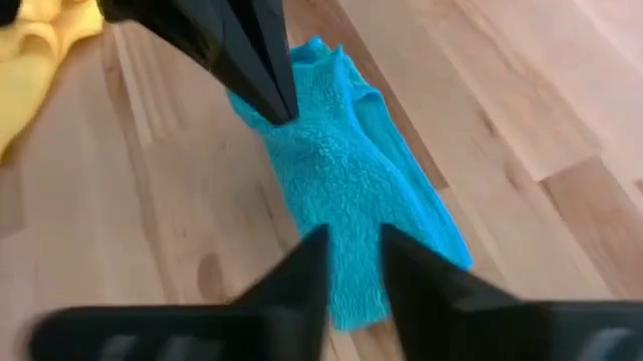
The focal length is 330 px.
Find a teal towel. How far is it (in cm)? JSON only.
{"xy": [356, 186], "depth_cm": 18.5}
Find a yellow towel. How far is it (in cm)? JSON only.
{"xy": [54, 21], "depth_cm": 25.5}
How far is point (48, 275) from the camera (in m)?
0.208
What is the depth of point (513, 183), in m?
0.186
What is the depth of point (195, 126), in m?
0.227
